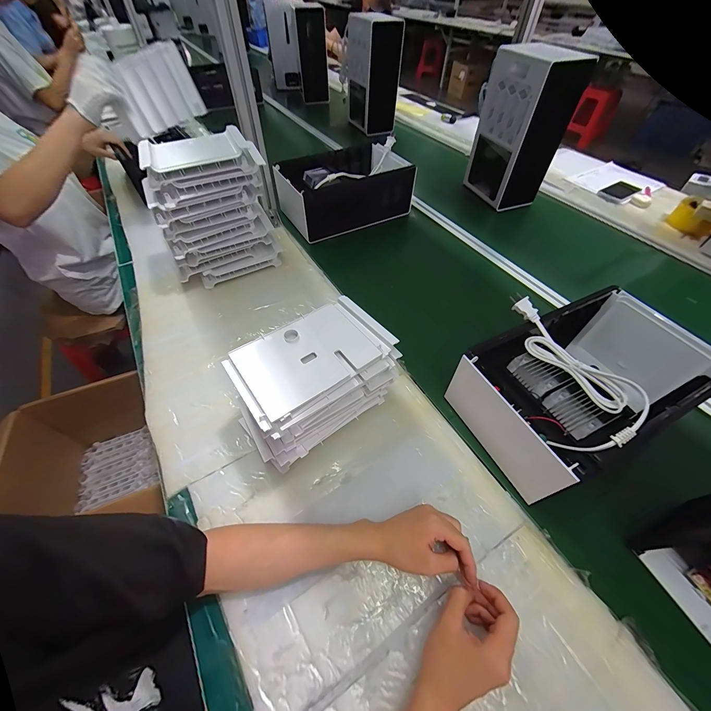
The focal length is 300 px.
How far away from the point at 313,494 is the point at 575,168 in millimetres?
1411

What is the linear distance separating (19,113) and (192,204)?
76.90 inches

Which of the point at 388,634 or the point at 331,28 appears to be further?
the point at 331,28

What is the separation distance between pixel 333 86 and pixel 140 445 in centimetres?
196.7

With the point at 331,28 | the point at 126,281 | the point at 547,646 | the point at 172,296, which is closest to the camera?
the point at 547,646

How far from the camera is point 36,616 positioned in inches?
7.88

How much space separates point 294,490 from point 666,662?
50.6cm

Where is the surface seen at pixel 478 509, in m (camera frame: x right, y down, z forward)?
(0.174, 0.217, 0.424)

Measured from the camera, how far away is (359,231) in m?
0.867

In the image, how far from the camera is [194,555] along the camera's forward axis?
329 mm

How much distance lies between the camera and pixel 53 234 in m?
0.813

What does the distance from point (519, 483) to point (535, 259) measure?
0.831 m

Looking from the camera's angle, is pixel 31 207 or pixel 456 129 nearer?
pixel 31 207

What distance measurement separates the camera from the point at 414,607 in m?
0.365

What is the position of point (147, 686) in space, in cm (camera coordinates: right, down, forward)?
(-20.4, 32.5, 29.5)

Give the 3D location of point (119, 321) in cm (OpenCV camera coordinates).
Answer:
(-83.3, -12.1, 106.2)

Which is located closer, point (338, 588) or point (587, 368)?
point (338, 588)

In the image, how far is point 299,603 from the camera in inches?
14.55

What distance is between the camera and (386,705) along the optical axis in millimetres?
318

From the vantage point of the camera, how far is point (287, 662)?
340 millimetres

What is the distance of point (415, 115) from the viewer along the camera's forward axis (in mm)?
1449

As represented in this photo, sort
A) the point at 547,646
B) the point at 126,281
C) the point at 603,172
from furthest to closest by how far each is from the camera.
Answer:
1. the point at 603,172
2. the point at 126,281
3. the point at 547,646

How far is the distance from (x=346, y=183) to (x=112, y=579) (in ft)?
2.852
